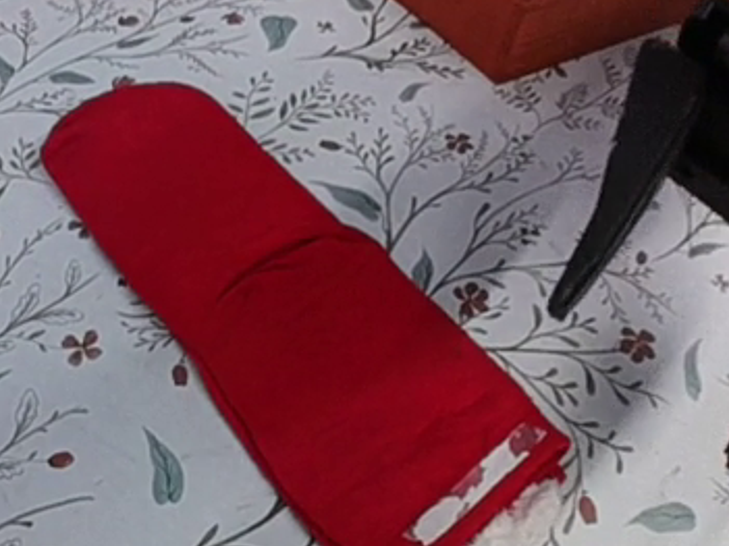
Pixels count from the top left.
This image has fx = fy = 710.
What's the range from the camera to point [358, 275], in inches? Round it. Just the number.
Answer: 10
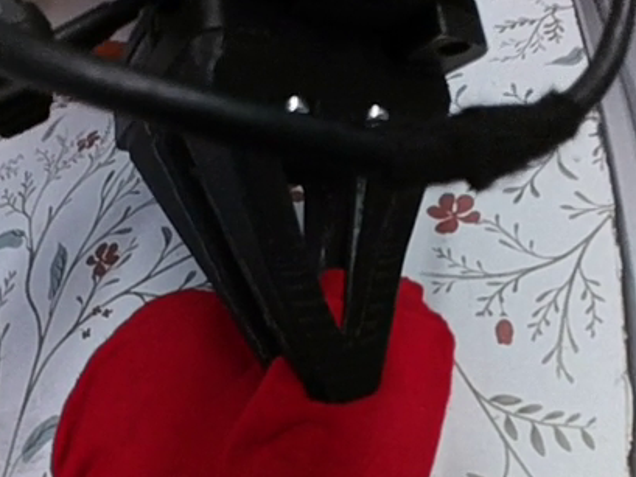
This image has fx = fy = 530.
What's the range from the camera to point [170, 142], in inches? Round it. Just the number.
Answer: 5
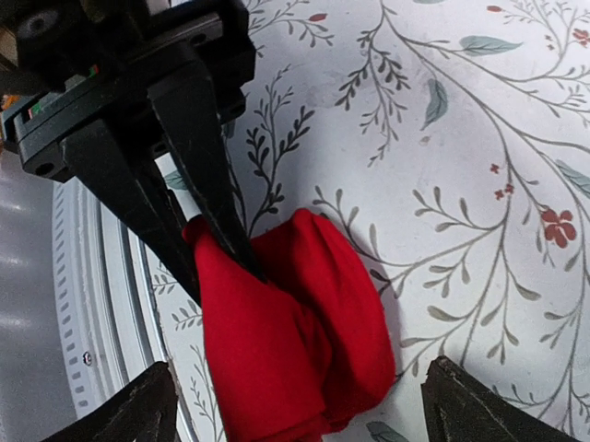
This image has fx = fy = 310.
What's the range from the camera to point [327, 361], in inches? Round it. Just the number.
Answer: 4
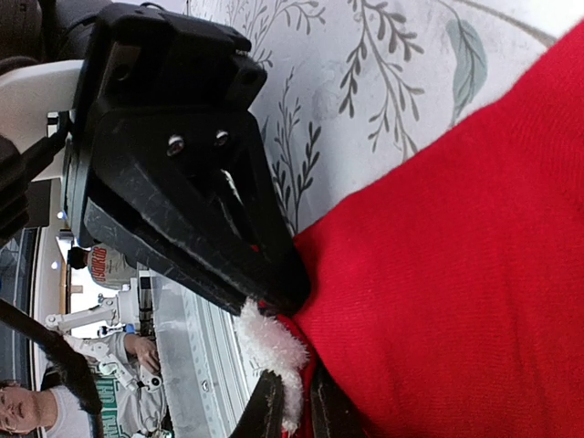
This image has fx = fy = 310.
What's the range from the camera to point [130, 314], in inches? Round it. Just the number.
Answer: 33
